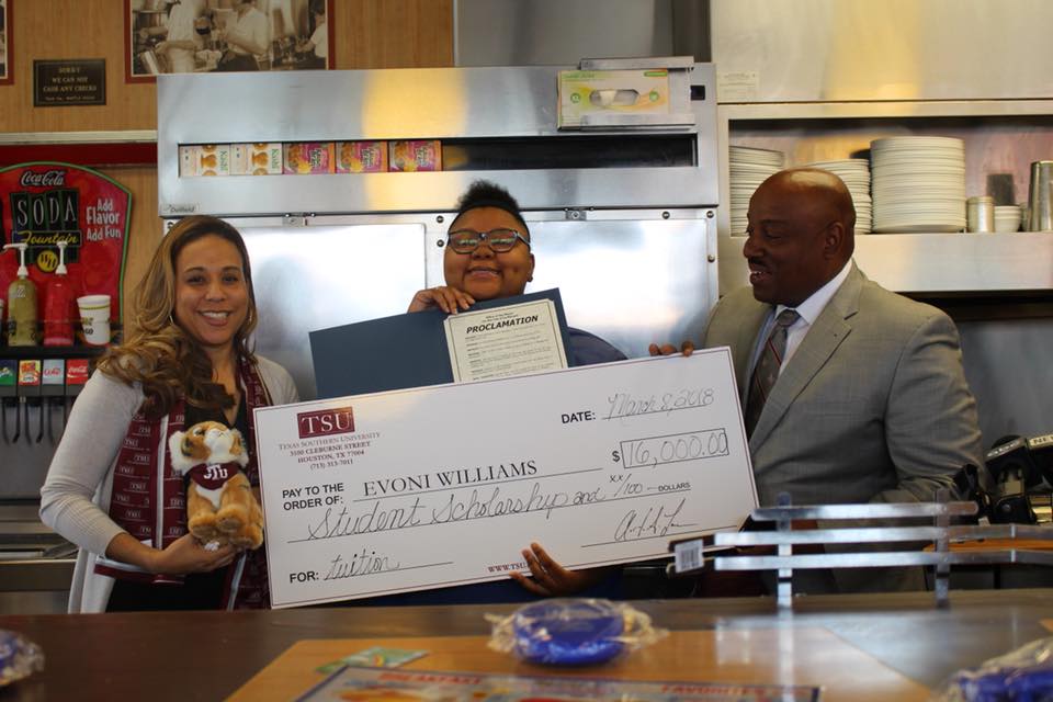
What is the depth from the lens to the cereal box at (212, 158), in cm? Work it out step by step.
Edges: (198, 159), (229, 159)
True size across the line of sight ≈ 9.2 cm
Apparent size = 229 - 198 = 31 px
Focal length ≈ 1080 px
Distance = focal length × true size / apparent size = 1080 × 9.2 / 31 = 320.5 cm
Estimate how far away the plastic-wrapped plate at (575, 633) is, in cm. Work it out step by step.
Edges: (511, 633), (625, 633)
True size across the line of sight ≈ 12.6 cm
Apparent size = 625 - 511 = 114 px
Distance = focal length × true size / apparent size = 1080 × 12.6 / 114 = 119.4 cm
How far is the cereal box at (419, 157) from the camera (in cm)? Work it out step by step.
Edges: (388, 156), (442, 155)
True size across the line of sight ≈ 16.1 cm
Apparent size = √((442 - 388)² + (156 - 155)²) = 54 px
Distance = focal length × true size / apparent size = 1080 × 16.1 / 54 = 322.0 cm
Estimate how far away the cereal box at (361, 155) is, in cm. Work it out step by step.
Edges: (335, 157), (388, 157)
True size across the line of sight ≈ 15.7 cm
Apparent size = 388 - 335 = 53 px
Distance = focal length × true size / apparent size = 1080 × 15.7 / 53 = 319.9 cm
